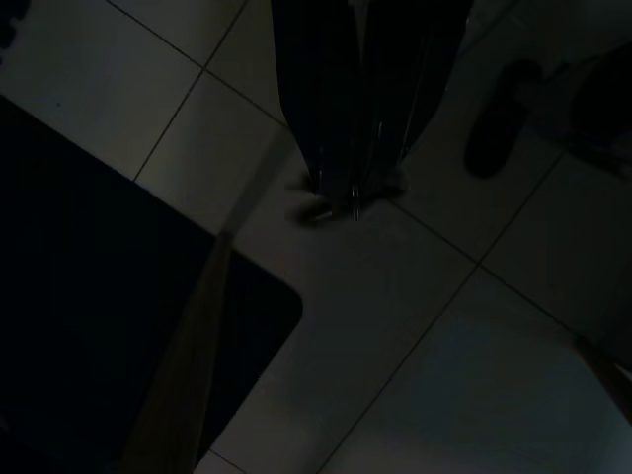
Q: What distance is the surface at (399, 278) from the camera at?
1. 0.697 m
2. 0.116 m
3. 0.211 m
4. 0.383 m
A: 1
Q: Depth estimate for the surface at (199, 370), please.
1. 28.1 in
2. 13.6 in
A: 2
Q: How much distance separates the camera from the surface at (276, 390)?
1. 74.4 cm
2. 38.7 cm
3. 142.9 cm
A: 1
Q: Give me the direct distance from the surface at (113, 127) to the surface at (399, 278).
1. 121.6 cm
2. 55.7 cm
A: 2
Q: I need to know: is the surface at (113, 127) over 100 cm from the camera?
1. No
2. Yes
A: 1
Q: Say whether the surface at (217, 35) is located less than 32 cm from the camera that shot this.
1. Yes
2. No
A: 2
